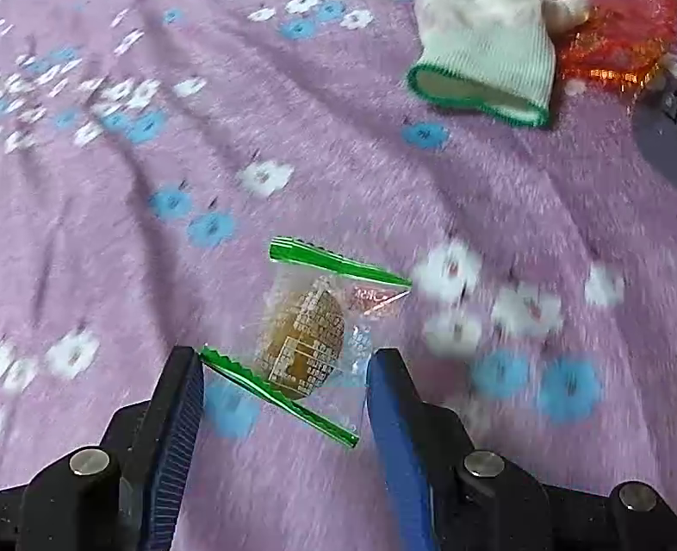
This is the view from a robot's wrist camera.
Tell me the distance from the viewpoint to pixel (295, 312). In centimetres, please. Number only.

13.2

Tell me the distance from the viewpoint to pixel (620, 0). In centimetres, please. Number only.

26.4

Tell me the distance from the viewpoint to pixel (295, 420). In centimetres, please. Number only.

17.8

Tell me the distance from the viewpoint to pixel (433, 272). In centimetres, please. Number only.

20.3

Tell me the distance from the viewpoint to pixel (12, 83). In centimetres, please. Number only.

38.2

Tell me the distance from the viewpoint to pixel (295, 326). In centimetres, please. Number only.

12.9

